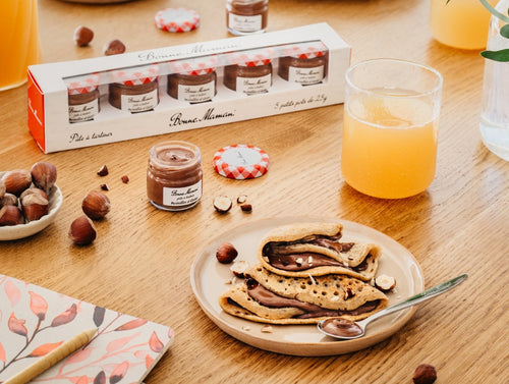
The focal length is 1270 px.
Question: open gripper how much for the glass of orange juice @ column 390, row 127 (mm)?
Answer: 71

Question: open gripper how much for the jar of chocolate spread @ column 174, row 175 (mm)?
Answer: 40

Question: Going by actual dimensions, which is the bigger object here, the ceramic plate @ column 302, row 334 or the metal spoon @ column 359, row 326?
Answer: ceramic plate

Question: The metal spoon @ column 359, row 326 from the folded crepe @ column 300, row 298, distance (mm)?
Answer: 43

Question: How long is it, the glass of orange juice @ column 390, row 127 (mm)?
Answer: 105

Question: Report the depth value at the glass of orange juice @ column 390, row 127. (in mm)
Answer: 944

